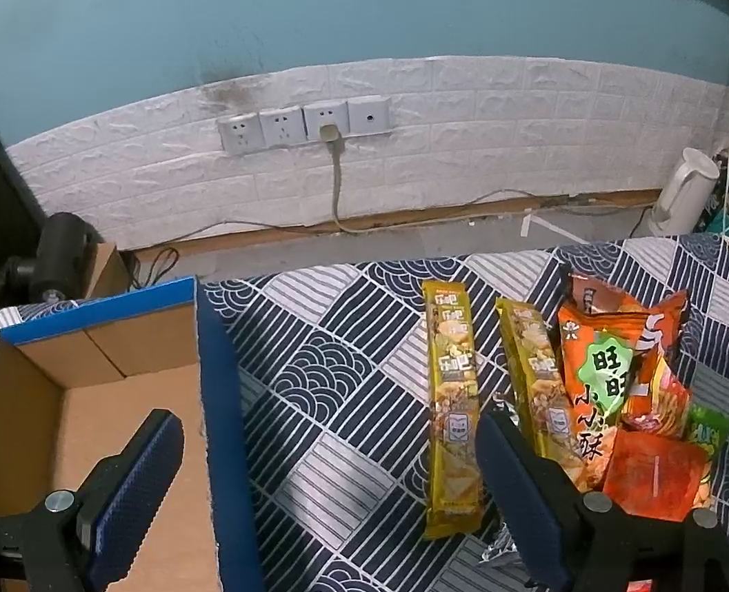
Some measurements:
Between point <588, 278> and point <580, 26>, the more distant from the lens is point <580, 26>.
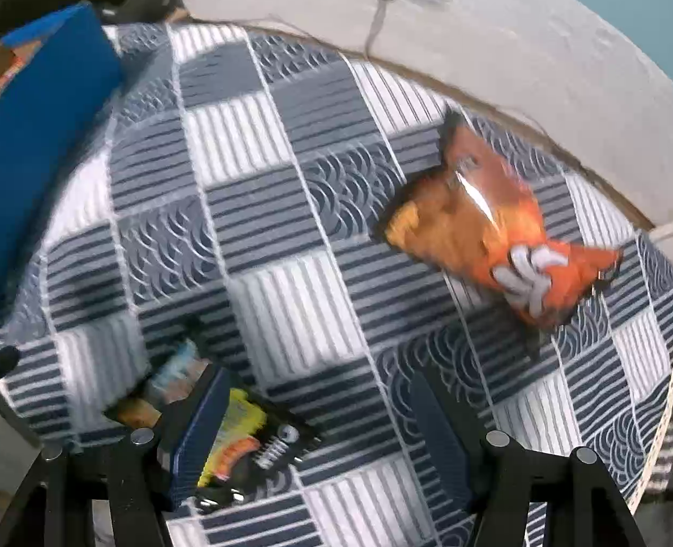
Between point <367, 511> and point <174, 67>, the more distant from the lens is point <174, 67>.
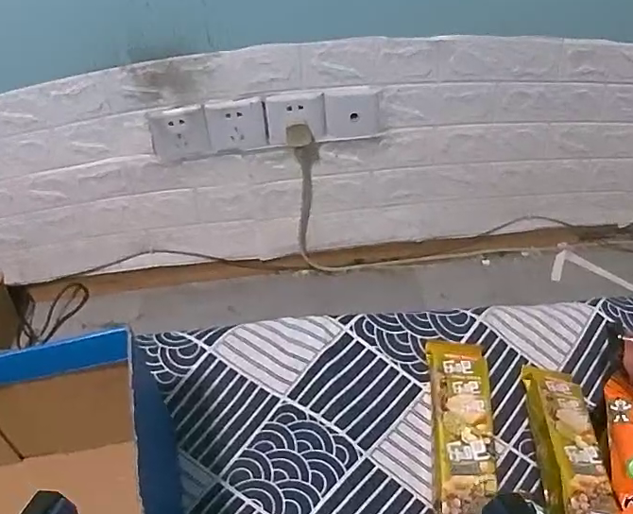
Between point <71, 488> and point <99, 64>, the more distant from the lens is point <99, 64>.
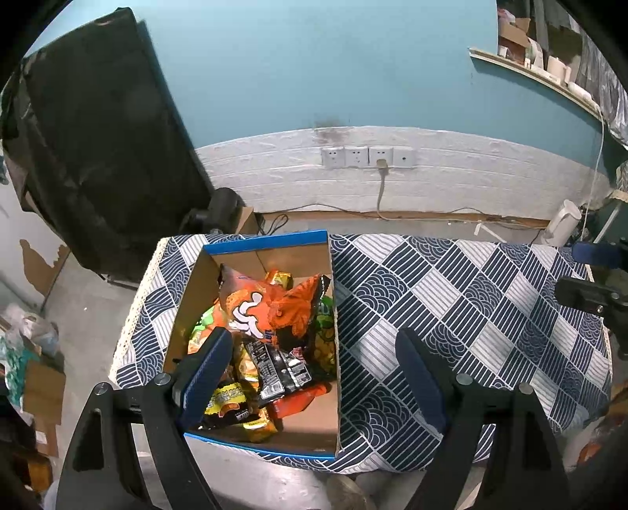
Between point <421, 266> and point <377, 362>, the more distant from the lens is point <421, 266>.
